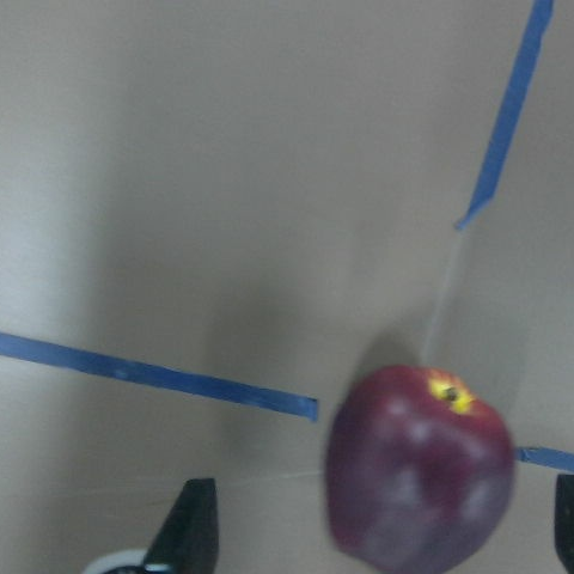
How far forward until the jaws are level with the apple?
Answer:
approximately 0.034 m
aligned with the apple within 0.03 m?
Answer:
yes
